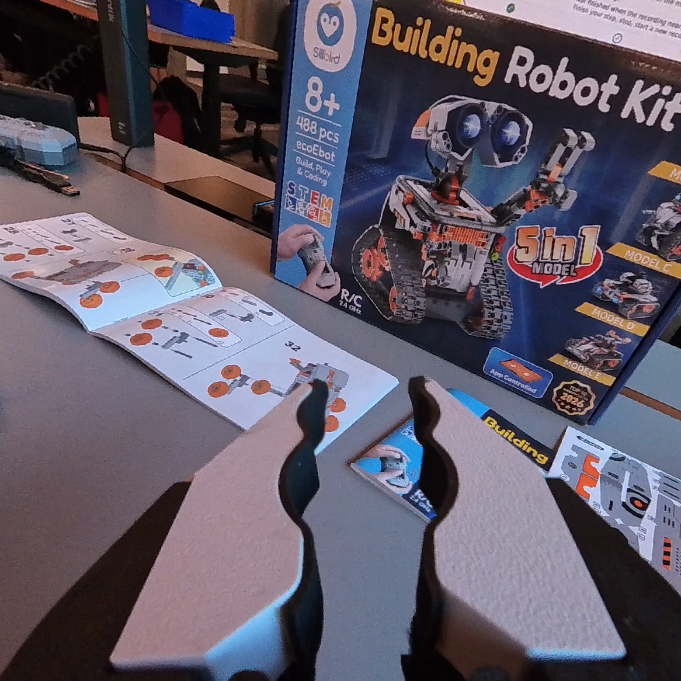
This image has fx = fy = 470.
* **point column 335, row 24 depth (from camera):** 36.6 cm
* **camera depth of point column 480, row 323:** 37.3 cm
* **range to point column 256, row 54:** 253.4 cm
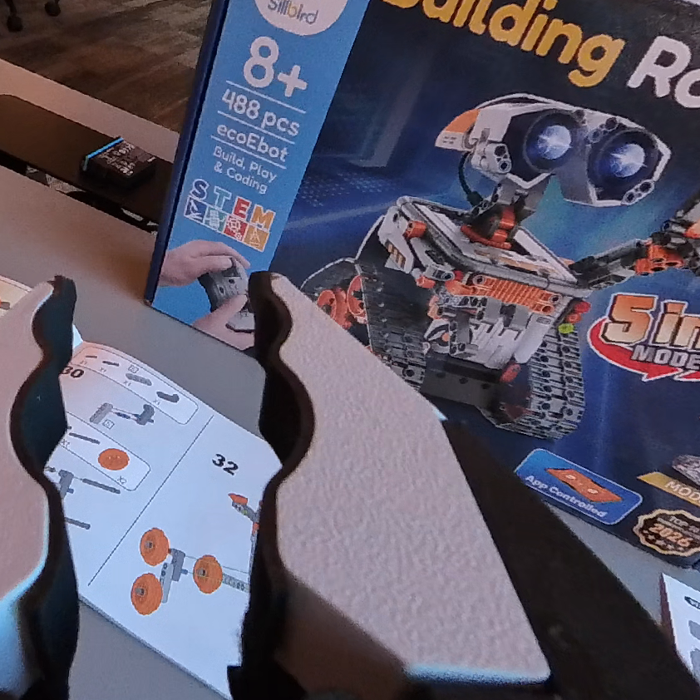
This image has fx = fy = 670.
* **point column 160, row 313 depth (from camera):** 38.6 cm
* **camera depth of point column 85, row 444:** 28.2 cm
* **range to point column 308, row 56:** 29.4 cm
